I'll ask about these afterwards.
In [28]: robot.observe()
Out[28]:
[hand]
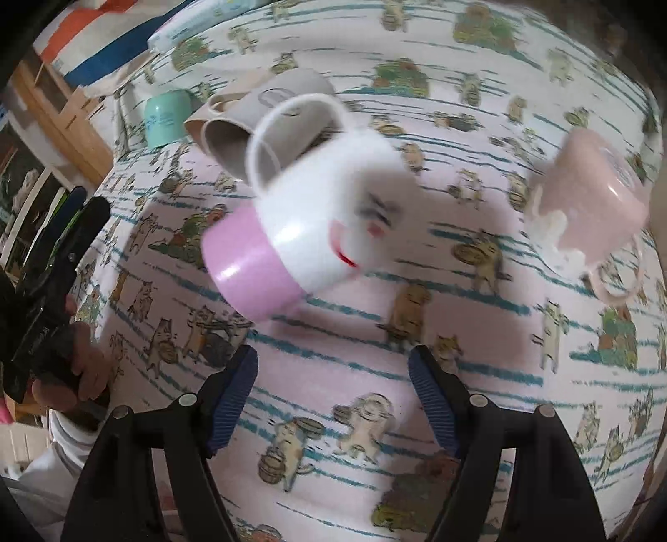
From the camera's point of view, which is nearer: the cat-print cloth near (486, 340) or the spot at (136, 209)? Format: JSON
{"answer": "cat-print cloth near (486, 340)"}

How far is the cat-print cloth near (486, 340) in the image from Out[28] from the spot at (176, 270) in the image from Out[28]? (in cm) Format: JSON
{"answer_cm": 25.1}

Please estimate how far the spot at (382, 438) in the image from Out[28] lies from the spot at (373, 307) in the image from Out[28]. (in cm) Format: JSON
{"answer_cm": 8.1}

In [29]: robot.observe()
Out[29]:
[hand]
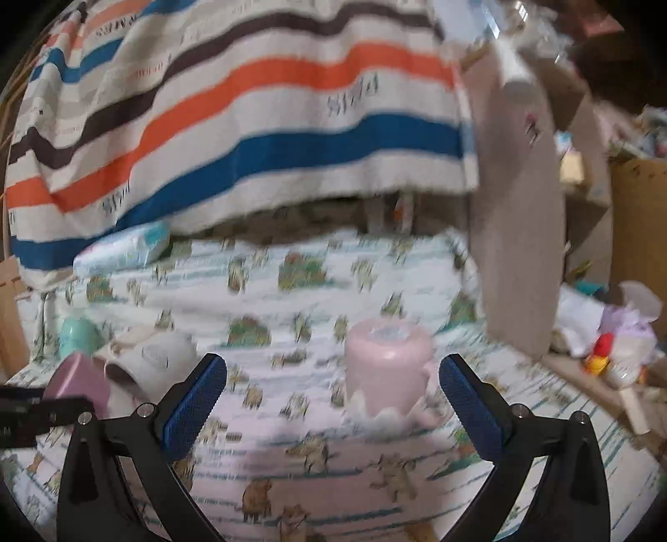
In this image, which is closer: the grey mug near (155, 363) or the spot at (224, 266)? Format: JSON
{"answer": "grey mug near (155, 363)"}

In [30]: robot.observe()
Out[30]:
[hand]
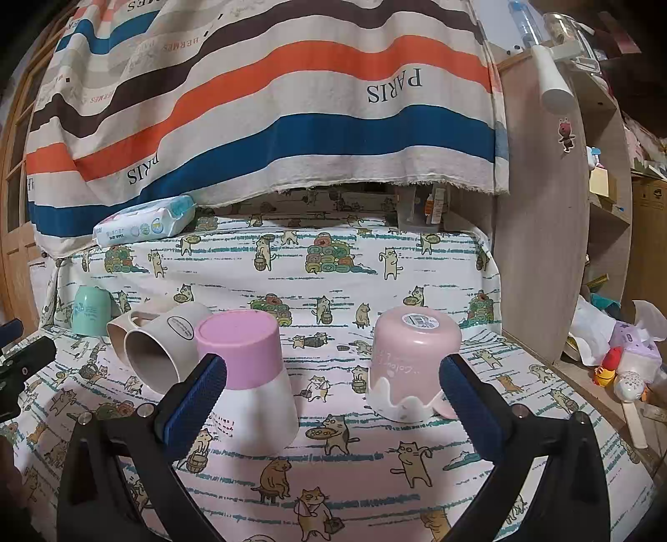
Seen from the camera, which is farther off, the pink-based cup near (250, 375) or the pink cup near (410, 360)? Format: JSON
{"answer": "pink cup"}

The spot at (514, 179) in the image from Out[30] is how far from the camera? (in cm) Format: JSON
{"answer_cm": 32.9}

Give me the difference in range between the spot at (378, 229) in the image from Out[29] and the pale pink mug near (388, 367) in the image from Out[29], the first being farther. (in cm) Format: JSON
{"answer_cm": 22.0}

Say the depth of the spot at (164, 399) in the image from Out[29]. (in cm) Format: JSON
{"answer_cm": 7.0}

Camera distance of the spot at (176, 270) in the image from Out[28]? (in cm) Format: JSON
{"answer_cm": 20.0}

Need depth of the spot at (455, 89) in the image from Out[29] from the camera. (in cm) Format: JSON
{"answer_cm": 31.3}

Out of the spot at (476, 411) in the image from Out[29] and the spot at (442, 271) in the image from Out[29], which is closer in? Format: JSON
{"answer": "spot at (476, 411) in the image from Out[29]"}

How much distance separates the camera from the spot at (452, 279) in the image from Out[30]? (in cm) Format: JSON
{"answer_cm": 41.7}

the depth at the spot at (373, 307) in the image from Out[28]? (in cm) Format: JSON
{"answer_cm": 15.8}

